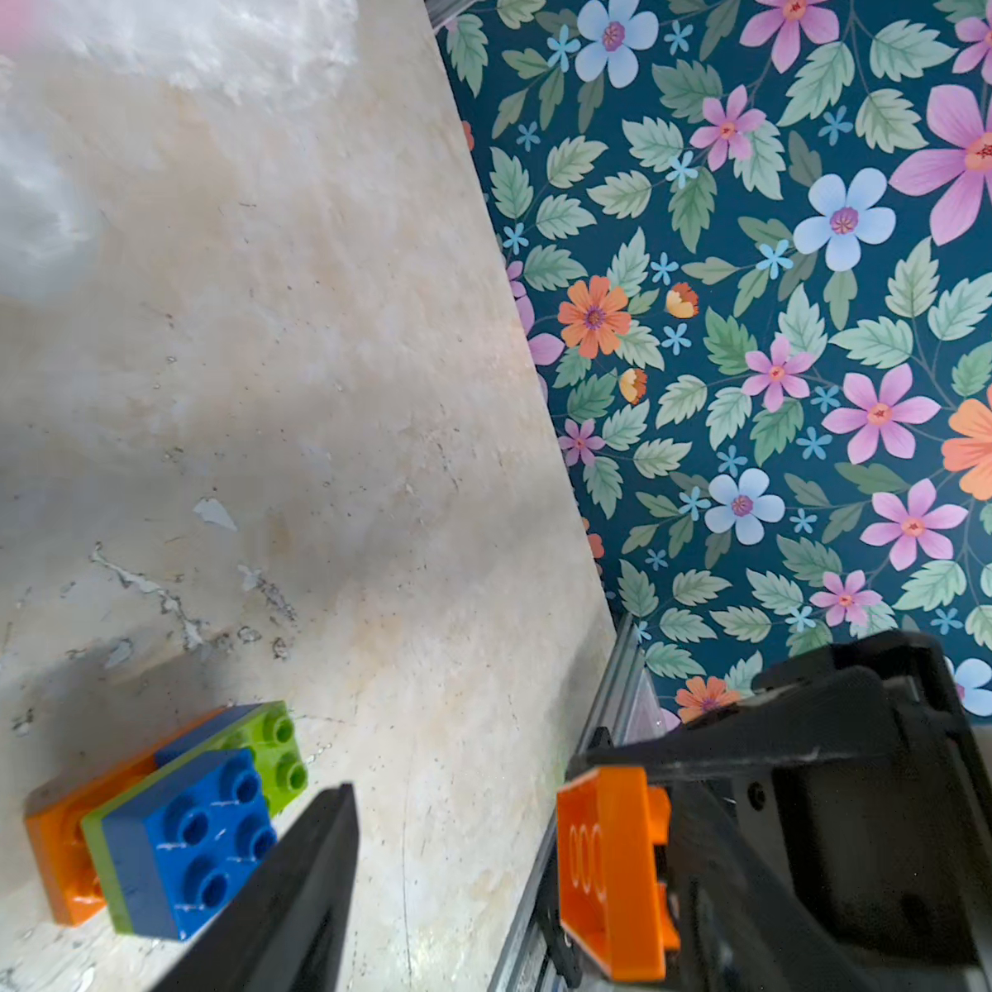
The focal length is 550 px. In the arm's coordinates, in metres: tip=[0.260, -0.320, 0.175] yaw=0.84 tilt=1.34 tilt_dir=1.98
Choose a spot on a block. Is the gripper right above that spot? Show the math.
Block: at (611, 808)
Spot straight below the gripper: (140, 848)
Offset right in the image ≈ 0.020 m
Offset up in the image ≈ 0.002 m
Image right, in the arm's axes = (cos(yaw), sin(yaw)) = (cos(0.84), sin(0.84)) = (0.667, 0.745)
Image up, in the arm's axes = (-sin(yaw), cos(yaw)) = (-0.745, 0.667)
Move = offset right × image right + offset up × image up = 0.020 × (0.667, 0.745) + 0.002 × (-0.745, 0.667) = (0.012, 0.016) m
New position = tip + move = (0.260, -0.320) + (0.012, 0.016) = (0.272, -0.304) m
Distance to move = √(0.012² + 0.016²) = 0.02000 m
Lined up (within 0.02 m)? 0.02000 ≥ 0.02, so no
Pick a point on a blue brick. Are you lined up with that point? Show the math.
Blue brick: at (193, 835)
Spot straight below the gripper: (140, 848)
Offset right in the image ≈ 0.009 m
Offset up in the image ≈ 0.003 m
Image right, in the arm's axes = (cos(yaw), sin(yaw)) = (cos(0.84), sin(0.84)) = (0.667, 0.745)
Image up, in the arm's axes = (-sin(yaw), cos(yaw)) = (-0.745, 0.667)
Move = offset right × image right + offset up × image up = 0.009 × (0.667, 0.745) + 0.003 × (-0.745, 0.667) = (0.004, 0.009) m
New position = tip + move = (0.260, -0.320) + (0.004, 0.009) = (0.264, -0.311) m
Distance to move = √(0.004² + 0.009²) = 0.010 m
Lined up (within 0.02 m)? 0.010 < 0.02, so yes
